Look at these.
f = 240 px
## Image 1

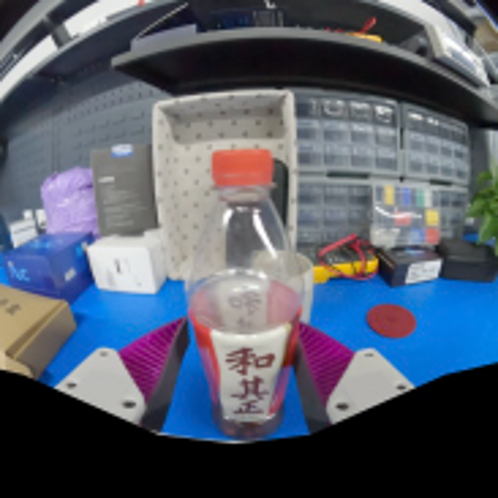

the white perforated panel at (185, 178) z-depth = 18 inches
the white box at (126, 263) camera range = 16 inches
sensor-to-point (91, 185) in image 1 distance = 18 inches
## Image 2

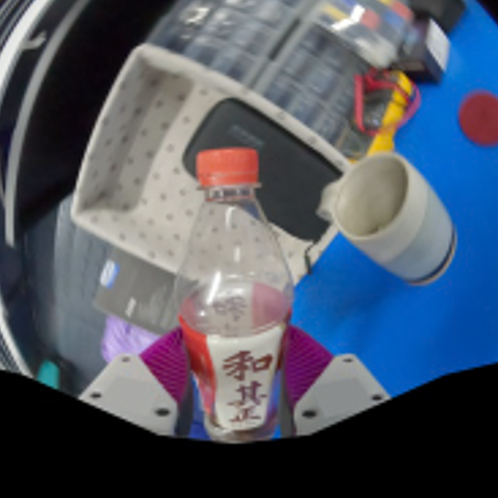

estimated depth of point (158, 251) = 12 inches
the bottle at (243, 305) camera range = 4 inches
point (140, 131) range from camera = 11 inches
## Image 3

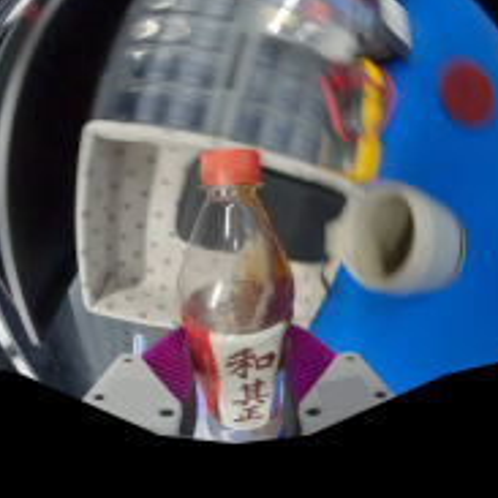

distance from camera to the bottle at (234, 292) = 4 inches
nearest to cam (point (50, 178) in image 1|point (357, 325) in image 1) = point (357, 325) in image 1
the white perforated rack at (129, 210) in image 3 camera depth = 12 inches
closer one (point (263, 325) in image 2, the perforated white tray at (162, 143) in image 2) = point (263, 325) in image 2
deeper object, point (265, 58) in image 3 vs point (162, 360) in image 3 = point (265, 58) in image 3
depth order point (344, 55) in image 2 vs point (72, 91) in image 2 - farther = point (344, 55) in image 2
